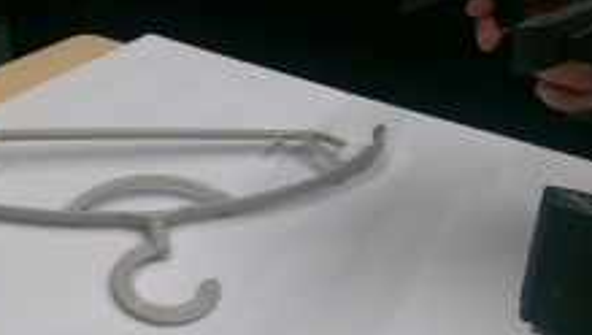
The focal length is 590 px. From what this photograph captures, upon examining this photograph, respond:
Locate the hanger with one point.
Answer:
(158, 236)

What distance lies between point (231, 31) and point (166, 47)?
16.05 inches

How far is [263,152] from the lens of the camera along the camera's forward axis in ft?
1.650

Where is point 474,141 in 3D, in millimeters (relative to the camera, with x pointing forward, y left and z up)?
(581, -161, 24)

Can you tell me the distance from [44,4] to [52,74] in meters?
0.971

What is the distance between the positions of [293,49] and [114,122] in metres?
0.526

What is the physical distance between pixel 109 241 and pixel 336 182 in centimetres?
18.9

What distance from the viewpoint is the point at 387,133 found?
1.858ft

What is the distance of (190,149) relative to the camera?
0.486 m

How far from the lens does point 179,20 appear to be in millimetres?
1123

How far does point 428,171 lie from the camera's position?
523mm

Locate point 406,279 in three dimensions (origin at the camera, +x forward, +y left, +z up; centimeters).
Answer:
(40.2, -7.0, -7.3)

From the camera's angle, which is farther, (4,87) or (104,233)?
(4,87)

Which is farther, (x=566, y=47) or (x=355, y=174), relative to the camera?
(x=355, y=174)

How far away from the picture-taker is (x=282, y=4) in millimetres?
968

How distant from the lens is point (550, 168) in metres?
0.562

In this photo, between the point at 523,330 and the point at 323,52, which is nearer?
the point at 523,330

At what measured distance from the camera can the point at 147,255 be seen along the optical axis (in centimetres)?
36.7
